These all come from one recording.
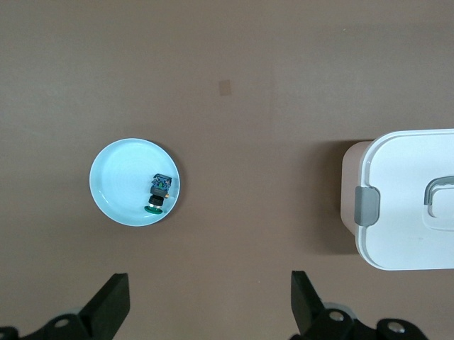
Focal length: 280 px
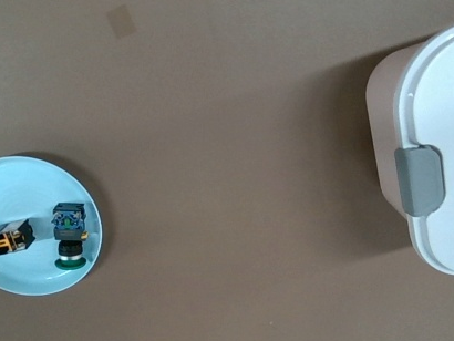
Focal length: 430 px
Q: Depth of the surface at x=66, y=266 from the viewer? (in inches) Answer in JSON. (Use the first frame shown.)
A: {"result_in": 23.8}
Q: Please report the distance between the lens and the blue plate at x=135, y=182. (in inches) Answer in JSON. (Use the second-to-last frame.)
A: {"result_in": 22.8}
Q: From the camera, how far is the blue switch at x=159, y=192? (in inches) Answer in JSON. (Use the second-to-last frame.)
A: {"result_in": 21.8}
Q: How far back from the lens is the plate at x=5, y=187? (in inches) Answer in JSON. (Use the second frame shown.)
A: {"result_in": 19.8}
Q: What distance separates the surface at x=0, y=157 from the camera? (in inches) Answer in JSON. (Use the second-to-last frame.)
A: {"result_in": 22.3}
